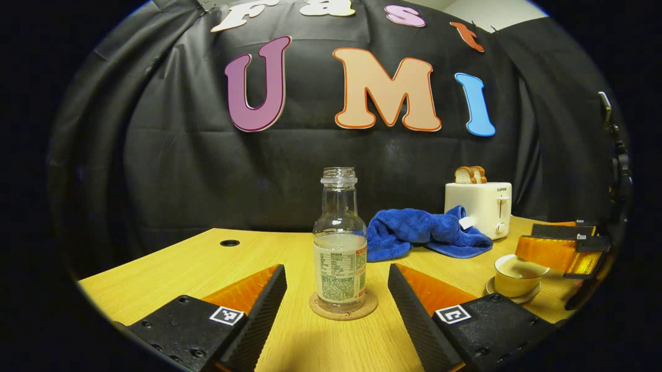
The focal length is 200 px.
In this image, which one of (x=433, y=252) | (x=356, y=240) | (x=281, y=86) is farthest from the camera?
(x=281, y=86)

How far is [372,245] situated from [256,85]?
0.575m

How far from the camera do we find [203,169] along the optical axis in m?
0.523

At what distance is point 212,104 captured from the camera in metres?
0.505

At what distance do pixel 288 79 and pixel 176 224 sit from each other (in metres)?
0.663

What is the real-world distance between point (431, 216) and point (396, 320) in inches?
9.77

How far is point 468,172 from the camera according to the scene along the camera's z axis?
1.408 feet

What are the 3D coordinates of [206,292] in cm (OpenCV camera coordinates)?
(-18.7, 18.1, 20.9)

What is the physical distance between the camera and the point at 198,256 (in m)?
0.338

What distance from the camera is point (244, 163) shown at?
52.5 cm

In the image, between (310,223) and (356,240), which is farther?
(310,223)

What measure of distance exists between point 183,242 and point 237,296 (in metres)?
0.481

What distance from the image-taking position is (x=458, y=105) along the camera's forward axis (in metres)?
0.518

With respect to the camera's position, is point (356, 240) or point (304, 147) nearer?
point (356, 240)

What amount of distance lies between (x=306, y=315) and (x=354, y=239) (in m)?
0.132

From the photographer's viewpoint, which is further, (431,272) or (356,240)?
(431,272)

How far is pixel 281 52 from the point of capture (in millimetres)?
478

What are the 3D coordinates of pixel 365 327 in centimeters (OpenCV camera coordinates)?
(3.6, 17.8, 16.4)

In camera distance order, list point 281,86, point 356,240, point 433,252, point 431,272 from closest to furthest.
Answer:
point 356,240
point 431,272
point 433,252
point 281,86

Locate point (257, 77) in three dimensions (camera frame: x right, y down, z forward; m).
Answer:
(-0.229, -0.377, 0.493)

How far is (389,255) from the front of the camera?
337 millimetres

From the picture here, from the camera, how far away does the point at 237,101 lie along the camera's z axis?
0.501 metres

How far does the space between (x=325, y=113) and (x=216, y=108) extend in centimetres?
35.1
